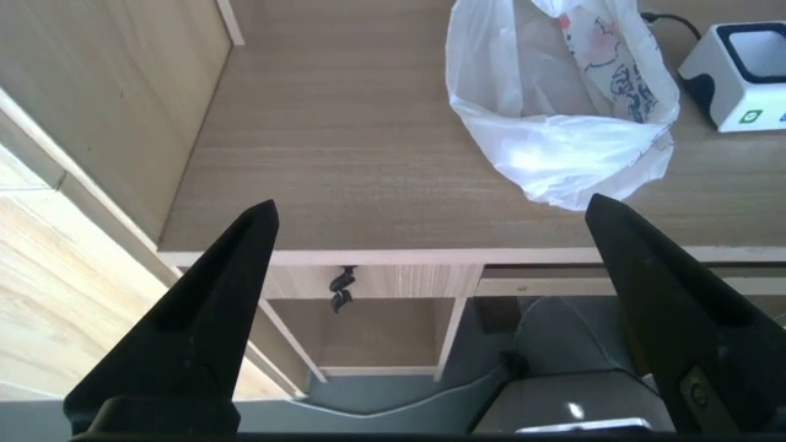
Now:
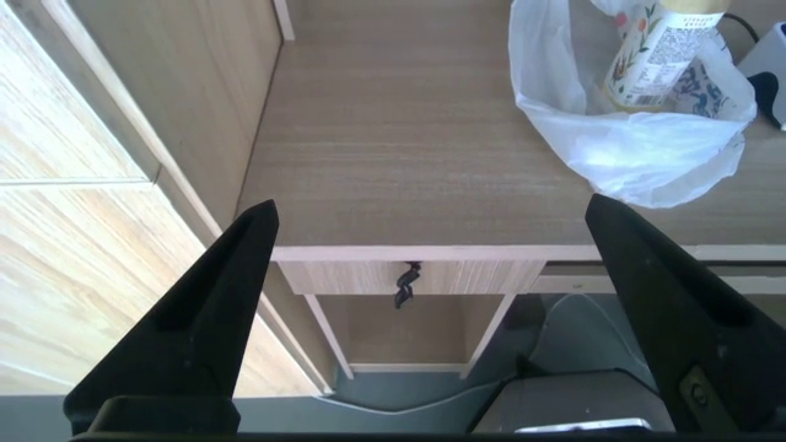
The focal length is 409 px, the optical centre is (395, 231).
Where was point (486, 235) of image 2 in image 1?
[414, 238]
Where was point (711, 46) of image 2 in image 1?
[644, 46]
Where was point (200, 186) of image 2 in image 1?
[117, 192]
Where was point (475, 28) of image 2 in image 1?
[426, 32]
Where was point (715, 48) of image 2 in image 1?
[647, 48]
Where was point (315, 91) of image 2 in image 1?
[259, 96]
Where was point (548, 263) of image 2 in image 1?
[486, 266]
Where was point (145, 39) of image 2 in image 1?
[36, 47]
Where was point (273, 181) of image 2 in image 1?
[208, 186]
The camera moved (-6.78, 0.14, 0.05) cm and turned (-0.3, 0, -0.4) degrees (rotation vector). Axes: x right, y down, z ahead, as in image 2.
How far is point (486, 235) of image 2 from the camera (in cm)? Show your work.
Match in image 1: (414, 238)
Lens distortion: small
Without the rotation = (414, 238) rotated by (0.3, 0, 0.4) degrees = (414, 236)
Shift in x = 414 - 486 = -72 px
Pixels from centre = 414 - 395 = 19 px
Depth = (focal length * move right - pixels from centre * move ahead) / shift = (409 * (-6.78) - 19 * 0.05) / (-72) = (-2773.02 - 0.95) / (-72) = -2773.97 / (-72) = 38.5 cm
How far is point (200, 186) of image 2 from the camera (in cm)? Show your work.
Match in image 1: (117, 192)
Lens distortion: small
Without the rotation = (117, 192) rotated by (0.3, 0, 0.4) degrees = (117, 188)
Shift in x = 117 - 200 = -83 px
Pixels from centre = 117 - 395 = -278 px
Depth = (focal length * move right - pixels from centre * move ahead) / shift = (409 * (-6.78) - (-278) * 0.05) / (-83) = (-2773.02 - (-13.9)) / (-83) = -2759.12 / (-83) = 33.2 cm
